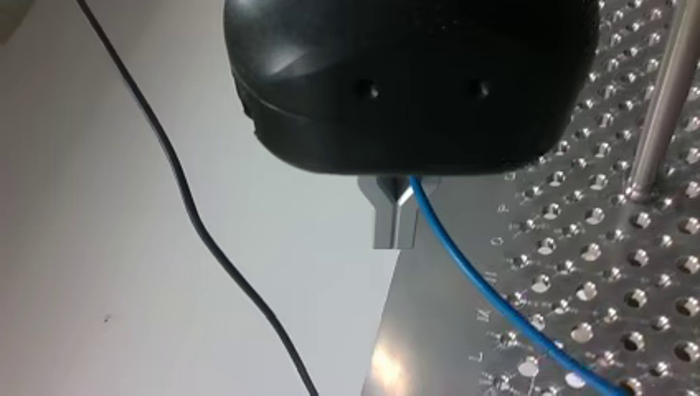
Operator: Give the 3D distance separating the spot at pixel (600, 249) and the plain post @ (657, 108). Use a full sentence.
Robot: Measured in 3D, the distance from the spot at pixel (600, 249) to the plain post @ (657, 108) is 73 mm.
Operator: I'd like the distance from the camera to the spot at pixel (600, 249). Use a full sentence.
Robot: Measured from the camera, the spot at pixel (600, 249) is 240 mm away.
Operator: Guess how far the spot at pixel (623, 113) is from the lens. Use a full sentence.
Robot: The spot at pixel (623, 113) appears at a camera distance of 272 mm.
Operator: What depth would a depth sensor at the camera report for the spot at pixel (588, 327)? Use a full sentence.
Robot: The spot at pixel (588, 327) has a depth from the camera of 225 mm.
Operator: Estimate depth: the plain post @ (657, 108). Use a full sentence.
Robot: From the viewpoint of this photo, the plain post @ (657, 108) is 196 mm away.
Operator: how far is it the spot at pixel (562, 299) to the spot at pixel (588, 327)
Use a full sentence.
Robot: The spot at pixel (562, 299) and the spot at pixel (588, 327) are 16 mm apart.
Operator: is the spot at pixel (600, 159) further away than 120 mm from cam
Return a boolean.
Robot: true
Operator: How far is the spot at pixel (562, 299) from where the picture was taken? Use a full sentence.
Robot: In this image, the depth of the spot at pixel (562, 299) is roughly 235 mm.
